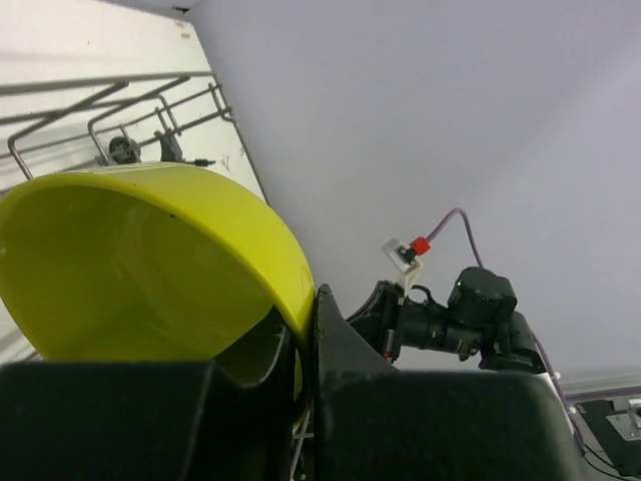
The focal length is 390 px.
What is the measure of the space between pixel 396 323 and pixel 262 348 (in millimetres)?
435

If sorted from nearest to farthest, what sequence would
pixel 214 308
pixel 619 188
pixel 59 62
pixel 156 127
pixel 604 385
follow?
pixel 214 308, pixel 59 62, pixel 156 127, pixel 619 188, pixel 604 385

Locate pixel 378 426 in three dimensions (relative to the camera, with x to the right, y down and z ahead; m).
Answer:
(0.004, 0.015, 0.032)

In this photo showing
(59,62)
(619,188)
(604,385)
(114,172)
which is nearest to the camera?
(114,172)

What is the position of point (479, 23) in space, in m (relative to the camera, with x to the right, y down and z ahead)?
(0.257, -0.371, 0.652)

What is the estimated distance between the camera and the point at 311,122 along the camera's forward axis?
0.77 metres

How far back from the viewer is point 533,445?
31 millimetres

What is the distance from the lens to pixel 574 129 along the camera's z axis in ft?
2.21

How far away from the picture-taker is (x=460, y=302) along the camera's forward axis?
1.581ft

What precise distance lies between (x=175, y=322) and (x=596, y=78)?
2.488 ft

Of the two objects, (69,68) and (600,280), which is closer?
(69,68)

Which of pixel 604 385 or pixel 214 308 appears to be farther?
pixel 604 385

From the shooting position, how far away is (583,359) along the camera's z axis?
845 mm

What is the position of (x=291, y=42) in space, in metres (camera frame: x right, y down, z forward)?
(-0.065, -0.373, 0.719)

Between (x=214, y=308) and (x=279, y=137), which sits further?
(x=279, y=137)

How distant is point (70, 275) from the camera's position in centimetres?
14.3

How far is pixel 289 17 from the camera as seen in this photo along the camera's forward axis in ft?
2.31

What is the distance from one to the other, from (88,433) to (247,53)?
0.82 m

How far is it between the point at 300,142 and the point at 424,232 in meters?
0.32

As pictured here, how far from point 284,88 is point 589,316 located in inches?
30.42

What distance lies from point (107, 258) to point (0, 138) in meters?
0.30

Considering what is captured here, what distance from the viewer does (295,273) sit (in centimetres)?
11.8

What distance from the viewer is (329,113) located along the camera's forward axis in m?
0.76
